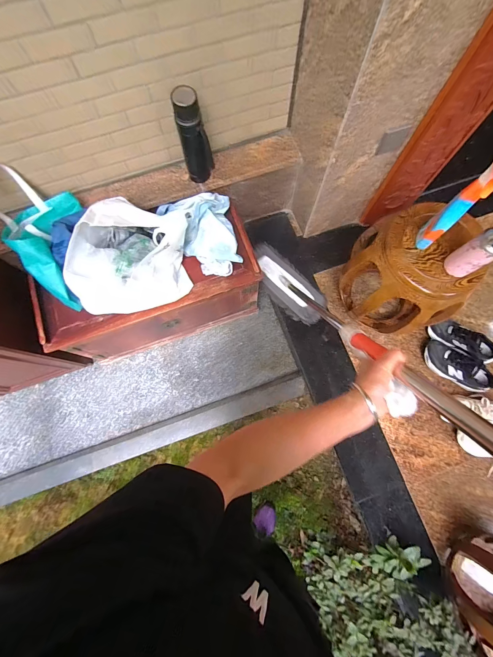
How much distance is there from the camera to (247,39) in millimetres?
776

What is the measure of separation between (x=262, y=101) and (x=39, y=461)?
5.719 feet

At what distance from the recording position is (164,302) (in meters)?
0.980

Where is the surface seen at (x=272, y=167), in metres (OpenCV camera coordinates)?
(0.099, -0.619, 1.104)

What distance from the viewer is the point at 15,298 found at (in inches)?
51.36

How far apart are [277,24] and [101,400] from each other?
5.089 feet

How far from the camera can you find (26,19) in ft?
1.971

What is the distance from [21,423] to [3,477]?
23.2 centimetres

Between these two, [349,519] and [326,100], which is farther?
[349,519]

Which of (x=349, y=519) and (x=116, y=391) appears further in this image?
(x=116, y=391)

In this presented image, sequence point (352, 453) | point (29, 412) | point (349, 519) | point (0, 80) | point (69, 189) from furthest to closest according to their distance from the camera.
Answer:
point (29, 412) > point (349, 519) > point (352, 453) > point (69, 189) > point (0, 80)

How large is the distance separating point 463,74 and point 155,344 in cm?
143.5

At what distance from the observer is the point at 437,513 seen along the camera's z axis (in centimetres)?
109.3

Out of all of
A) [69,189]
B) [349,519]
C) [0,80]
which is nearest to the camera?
[0,80]

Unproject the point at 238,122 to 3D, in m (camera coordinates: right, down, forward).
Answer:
(-0.029, -0.725, 1.010)

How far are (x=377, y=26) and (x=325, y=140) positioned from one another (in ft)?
0.980

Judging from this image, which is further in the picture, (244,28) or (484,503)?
(484,503)

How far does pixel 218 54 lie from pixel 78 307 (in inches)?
33.70

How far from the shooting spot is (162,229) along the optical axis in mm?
825

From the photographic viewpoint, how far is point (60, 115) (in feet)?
2.595

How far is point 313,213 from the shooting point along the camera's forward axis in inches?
45.67

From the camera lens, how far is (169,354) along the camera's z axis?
1466 mm

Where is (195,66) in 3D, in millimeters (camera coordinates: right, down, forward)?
(-142, -725, 796)
